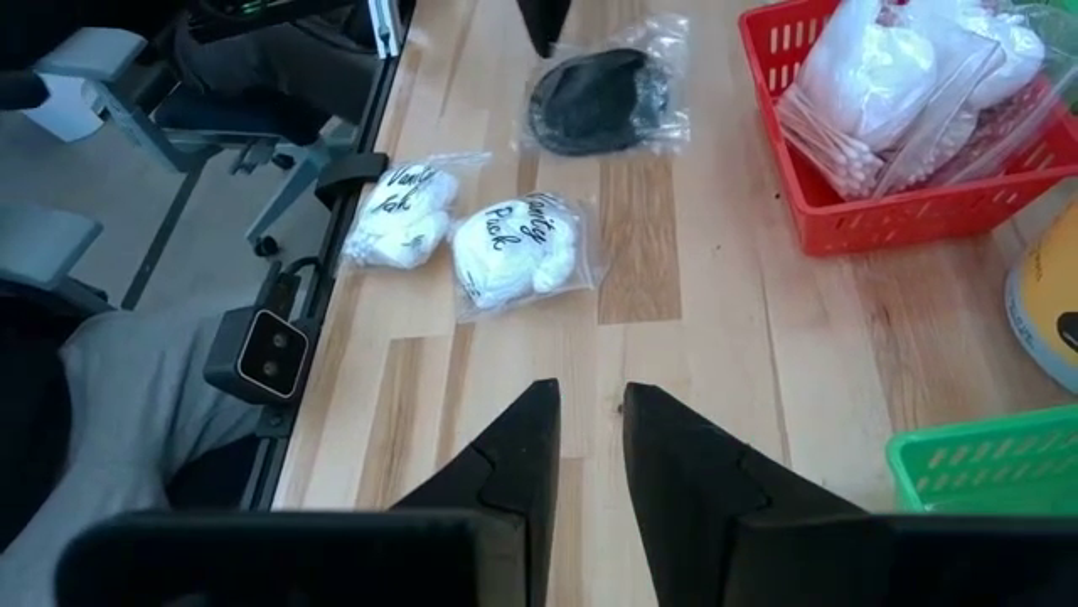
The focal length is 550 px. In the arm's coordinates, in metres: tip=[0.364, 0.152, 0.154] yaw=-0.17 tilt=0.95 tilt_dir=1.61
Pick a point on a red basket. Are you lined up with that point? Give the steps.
Red basket: at (922, 216)
Where the gripper would land if lowered straight down: (667, 538)
Error right in the image ≈ 0.135 m
Error up in the image ≈ 0.127 m
Image right, in the arm's axes = (cos(yaw), sin(yaw)) = (cos(-0.17), sin(-0.17)) = (0.986, -0.169)
Image up, in the arm's axes = (-sin(yaw), cos(yaw)) = (0.169, 0.986)
Move = error right * image right + error up * image up = 0.135 * (0.986, -0.169) + 0.127 * (0.169, 0.986) = (0.155, 0.102) m
New position = tip + move = (0.364, 0.152) + (0.155, 0.102) = (0.519, 0.254) m
Distance to move = sqrt(0.155^2 + 0.102^2) = 0.186 m
Lined up (within 0.02 m)? 0.186 >= 0.02, so no
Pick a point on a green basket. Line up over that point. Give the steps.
Green basket: at (994, 466)
Where the gripper would land if lowered straight down: (667, 538)
Error right in the image ≈ 0.123 m
Error up in the image ≈ 0.014 m
Image right, in the arm's axes = (cos(yaw), sin(yaw)) = (cos(-0.17), sin(-0.17)) = (0.986, -0.169)
Image up, in the arm's axes = (-sin(yaw), cos(yaw)) = (0.169, 0.986)
Move = error right * image right + error up * image up = 0.123 * (0.986, -0.169) + 0.014 * (0.169, 0.986) = (0.124, -0.007) m
New position = tip + move = (0.364, 0.152) + (0.124, -0.007) = (0.488, 0.145) m
Distance to move = sqrt(0.124^2 + (-0.007)^2) = 0.124 m
Lined up to begin with (within 0.02 m)? 0.124 >= 0.02, so no
